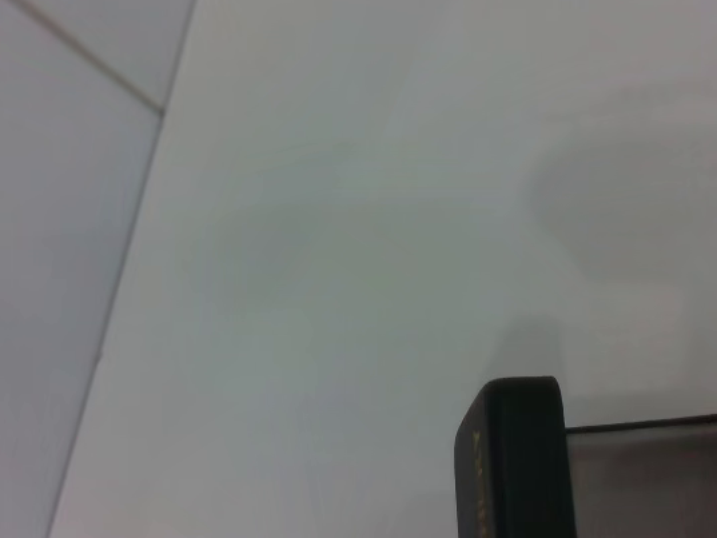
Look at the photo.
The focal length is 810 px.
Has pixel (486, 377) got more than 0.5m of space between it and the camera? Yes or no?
No.

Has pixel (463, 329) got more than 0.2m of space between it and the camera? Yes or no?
Yes.

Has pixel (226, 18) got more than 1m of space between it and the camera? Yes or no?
No.

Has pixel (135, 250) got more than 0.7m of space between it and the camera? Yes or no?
No.

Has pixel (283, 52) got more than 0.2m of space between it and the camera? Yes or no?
Yes.

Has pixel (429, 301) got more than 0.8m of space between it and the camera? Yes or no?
No.

